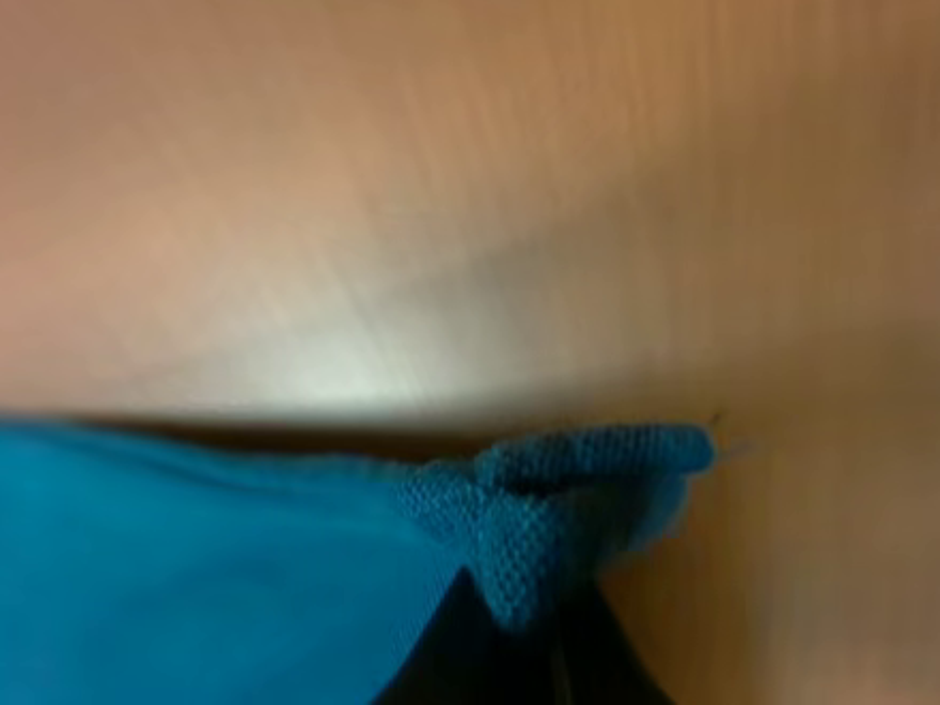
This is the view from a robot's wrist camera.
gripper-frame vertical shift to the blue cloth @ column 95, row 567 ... 3.3 in down
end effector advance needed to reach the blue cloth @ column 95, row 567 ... 3.4 in
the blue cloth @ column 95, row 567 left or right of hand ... left
